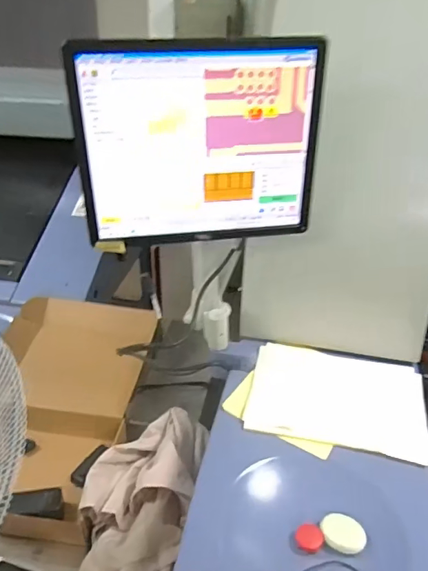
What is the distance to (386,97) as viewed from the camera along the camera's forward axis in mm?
922

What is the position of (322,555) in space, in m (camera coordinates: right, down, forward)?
(0.153, 0.378, 0.659)

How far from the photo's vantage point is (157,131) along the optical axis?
0.71m

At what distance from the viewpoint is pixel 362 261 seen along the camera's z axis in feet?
3.26

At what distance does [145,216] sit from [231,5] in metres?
1.02

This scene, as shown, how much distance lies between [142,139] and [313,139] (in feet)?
0.88

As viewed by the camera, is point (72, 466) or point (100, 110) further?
point (72, 466)

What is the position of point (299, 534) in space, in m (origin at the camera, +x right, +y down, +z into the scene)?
(0.123, 0.358, 0.676)

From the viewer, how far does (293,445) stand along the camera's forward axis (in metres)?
0.79

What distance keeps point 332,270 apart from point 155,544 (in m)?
0.62

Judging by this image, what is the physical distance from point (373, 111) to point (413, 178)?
0.525 ft

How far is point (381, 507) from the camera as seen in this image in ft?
2.30

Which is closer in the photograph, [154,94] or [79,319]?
[154,94]

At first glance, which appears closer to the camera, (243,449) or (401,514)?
(401,514)

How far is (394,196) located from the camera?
0.94m

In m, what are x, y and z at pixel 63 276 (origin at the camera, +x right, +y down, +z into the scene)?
(-0.458, -0.026, 1.432)

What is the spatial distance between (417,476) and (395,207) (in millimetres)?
498

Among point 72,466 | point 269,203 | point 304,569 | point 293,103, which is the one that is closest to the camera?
point 304,569

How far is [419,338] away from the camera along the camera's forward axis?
0.93 meters

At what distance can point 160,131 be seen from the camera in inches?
27.95

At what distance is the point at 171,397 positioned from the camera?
1550 millimetres

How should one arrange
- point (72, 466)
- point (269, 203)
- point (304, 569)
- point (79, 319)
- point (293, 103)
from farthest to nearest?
point (79, 319), point (72, 466), point (269, 203), point (293, 103), point (304, 569)

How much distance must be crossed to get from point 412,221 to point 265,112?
1.242ft
